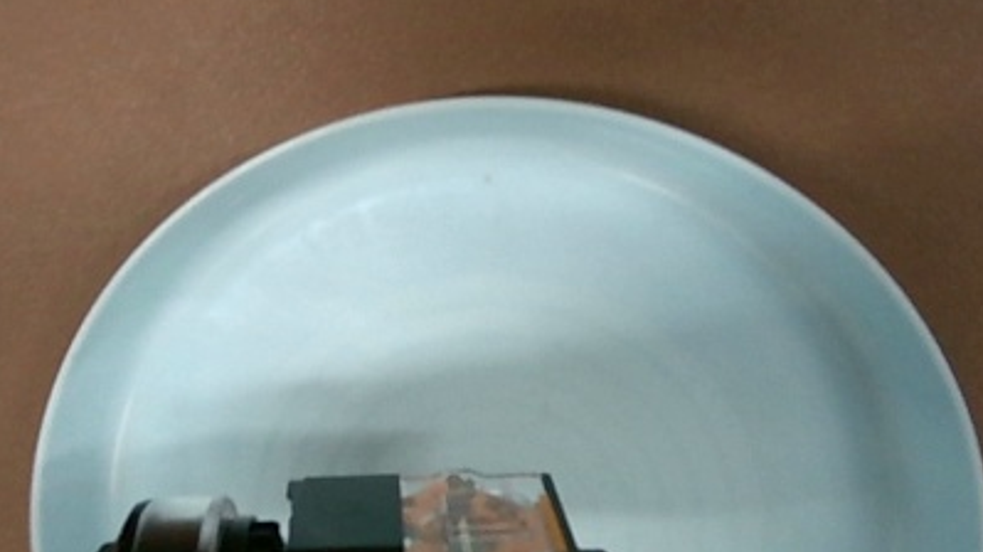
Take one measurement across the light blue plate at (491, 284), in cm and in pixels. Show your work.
Physical size ≈ 16.7 cm
Edges: (88, 321), (979, 458)
Apparent size = √((979 - 88)² + (458 - 321)²) = 901 px
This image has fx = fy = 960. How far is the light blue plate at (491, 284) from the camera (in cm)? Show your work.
Depth = focal length × physical size / apparent size = 960 × 16.7 / 901 = 17.8 cm
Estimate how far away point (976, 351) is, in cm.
18.8
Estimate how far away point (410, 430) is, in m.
0.196
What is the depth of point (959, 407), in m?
0.169
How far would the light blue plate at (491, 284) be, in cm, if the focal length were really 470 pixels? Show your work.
Depth = focal length × physical size / apparent size = 470 × 16.7 / 901 = 8.7 cm
